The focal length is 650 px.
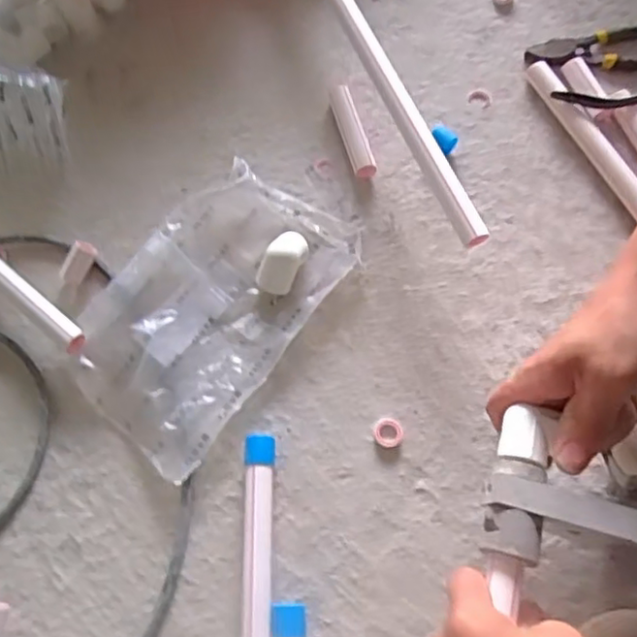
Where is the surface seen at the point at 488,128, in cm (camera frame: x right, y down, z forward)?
(15.9, -18.0, 61.2)

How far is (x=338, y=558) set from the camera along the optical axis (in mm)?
480

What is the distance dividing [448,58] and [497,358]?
0.307 metres

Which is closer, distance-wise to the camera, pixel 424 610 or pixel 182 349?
pixel 424 610

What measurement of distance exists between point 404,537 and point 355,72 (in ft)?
1.392

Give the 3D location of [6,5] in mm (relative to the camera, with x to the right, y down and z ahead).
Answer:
(-313, -314, 607)

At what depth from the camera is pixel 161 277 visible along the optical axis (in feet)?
1.755

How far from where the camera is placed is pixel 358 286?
552 millimetres

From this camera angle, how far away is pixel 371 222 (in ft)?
1.874

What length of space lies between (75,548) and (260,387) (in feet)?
0.587

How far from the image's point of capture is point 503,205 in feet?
1.902

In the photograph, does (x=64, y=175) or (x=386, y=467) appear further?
(x=64, y=175)

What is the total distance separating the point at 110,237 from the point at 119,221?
18 mm

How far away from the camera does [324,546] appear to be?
48.3 cm

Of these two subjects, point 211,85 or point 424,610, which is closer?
point 424,610

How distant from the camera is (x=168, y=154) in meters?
0.595

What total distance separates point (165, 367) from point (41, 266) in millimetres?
154

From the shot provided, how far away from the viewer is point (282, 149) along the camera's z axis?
59.7 cm

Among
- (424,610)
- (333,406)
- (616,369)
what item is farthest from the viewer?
(333,406)

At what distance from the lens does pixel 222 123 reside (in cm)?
60.2

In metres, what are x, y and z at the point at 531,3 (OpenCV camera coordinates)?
(0.219, -0.324, 0.661)

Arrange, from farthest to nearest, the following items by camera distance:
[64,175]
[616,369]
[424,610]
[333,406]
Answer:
1. [64,175]
2. [333,406]
3. [424,610]
4. [616,369]

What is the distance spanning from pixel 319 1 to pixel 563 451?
0.494 meters
